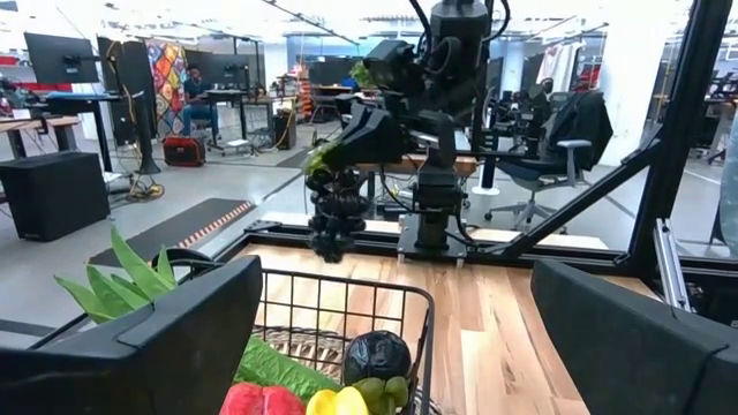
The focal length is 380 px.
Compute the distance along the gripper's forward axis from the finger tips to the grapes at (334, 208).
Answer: approximately 263 millimeters
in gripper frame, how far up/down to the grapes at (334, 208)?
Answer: 72 millimeters down
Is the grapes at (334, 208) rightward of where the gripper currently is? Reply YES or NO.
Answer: NO
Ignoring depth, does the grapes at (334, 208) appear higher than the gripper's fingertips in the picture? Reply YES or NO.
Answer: YES
